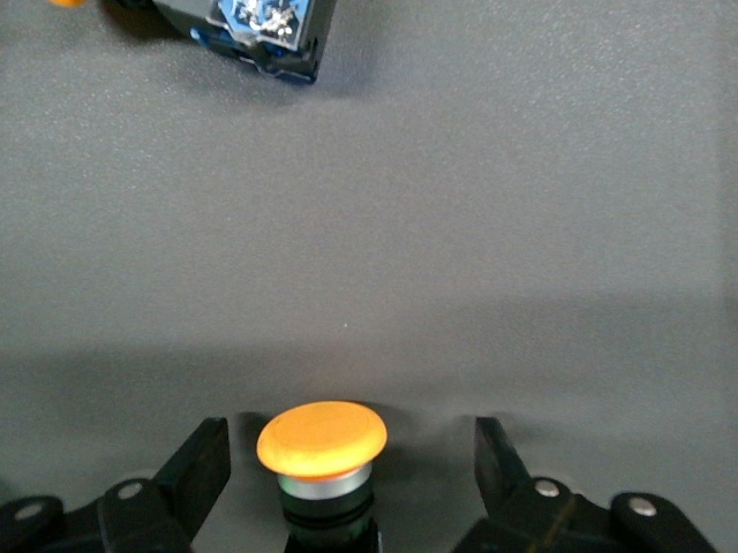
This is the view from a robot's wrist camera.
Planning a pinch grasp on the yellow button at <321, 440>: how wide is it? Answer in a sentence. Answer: The width across the yellow button at <321, 440> works out to 0.039 m.
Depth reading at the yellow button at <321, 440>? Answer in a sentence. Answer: The range from the camera to the yellow button at <321, 440> is 0.133 m.
